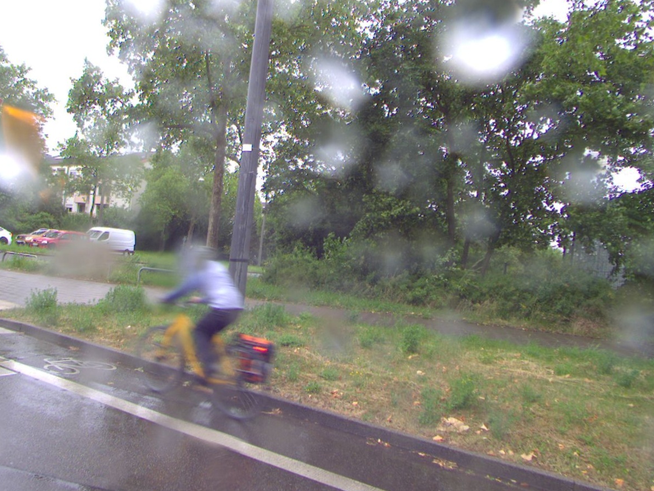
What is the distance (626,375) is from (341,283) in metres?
11.6

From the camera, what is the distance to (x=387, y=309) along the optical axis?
1455 cm

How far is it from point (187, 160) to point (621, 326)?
5698 centimetres

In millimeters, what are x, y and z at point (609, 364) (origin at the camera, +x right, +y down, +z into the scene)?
(3747, 1552, 7778)

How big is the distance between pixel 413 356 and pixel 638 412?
2.62 m

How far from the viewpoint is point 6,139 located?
38387mm

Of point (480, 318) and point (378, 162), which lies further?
point (378, 162)

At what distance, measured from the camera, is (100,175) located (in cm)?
5023

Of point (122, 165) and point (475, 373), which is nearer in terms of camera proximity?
point (475, 373)

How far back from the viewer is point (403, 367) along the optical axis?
7.25 metres

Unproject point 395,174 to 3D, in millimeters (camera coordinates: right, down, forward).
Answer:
(2078, -2133, 17389)

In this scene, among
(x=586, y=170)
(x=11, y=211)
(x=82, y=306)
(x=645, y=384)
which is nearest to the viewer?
(x=645, y=384)

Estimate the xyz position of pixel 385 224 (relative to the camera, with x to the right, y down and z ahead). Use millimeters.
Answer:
(1787, -622, 17319)

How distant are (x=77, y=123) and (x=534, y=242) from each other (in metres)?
16.1

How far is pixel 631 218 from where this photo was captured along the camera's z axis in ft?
49.1

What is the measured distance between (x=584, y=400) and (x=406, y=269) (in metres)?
13.3

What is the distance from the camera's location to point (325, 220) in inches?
1191

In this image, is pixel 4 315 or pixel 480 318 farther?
pixel 480 318

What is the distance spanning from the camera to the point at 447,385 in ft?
21.7

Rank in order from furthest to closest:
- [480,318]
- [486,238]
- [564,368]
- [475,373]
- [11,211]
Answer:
[11,211], [486,238], [480,318], [564,368], [475,373]

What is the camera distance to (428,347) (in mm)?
8418

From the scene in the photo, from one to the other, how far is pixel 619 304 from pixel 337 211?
55.9ft

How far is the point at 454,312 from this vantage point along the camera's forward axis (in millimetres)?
15026
